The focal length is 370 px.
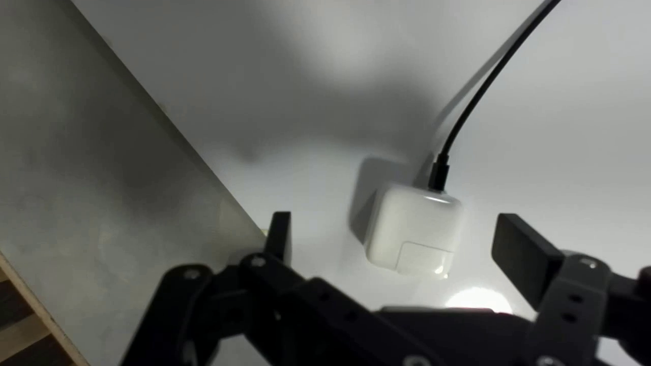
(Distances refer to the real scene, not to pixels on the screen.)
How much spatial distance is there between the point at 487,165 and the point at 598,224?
74mm

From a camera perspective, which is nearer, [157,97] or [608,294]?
[608,294]

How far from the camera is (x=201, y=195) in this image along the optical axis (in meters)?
0.24

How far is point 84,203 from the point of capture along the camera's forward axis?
0.24 m

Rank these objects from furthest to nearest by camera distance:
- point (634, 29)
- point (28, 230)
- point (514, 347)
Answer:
1. point (28, 230)
2. point (634, 29)
3. point (514, 347)

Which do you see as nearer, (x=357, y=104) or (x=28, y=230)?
(x=357, y=104)

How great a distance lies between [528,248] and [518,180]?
0.315 ft

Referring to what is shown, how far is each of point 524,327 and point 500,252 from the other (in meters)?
0.07

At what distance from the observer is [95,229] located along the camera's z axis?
241mm

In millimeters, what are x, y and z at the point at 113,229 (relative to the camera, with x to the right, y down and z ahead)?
(-137, 28, 241)

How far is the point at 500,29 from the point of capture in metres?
0.21

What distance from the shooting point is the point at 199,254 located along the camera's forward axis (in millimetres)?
240

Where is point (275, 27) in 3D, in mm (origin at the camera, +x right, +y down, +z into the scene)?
(-29, -91, 215)

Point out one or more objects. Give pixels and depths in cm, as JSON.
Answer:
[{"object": "white plug block", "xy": [414, 229], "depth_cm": 19.6}]

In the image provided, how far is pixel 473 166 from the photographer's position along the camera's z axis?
0.716 feet

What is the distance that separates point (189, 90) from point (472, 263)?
19.9 centimetres

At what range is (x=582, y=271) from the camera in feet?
0.36

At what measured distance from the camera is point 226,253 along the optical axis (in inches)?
9.37
